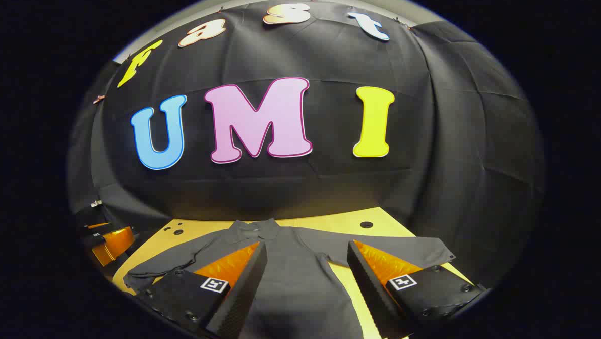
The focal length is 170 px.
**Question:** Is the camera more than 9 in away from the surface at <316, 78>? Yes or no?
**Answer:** Yes.

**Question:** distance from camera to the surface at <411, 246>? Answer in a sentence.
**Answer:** The range from the camera to the surface at <411, 246> is 15 in.

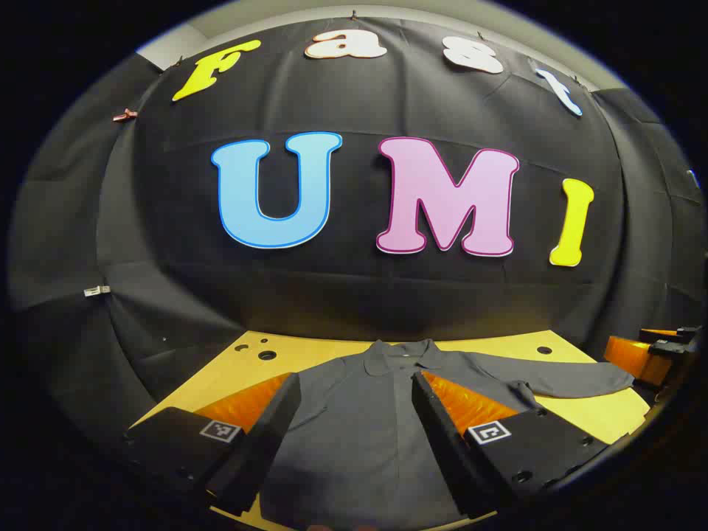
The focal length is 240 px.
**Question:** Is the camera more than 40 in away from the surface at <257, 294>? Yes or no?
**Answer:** No.

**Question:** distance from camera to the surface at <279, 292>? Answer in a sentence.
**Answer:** The range from the camera to the surface at <279, 292> is 24 in.

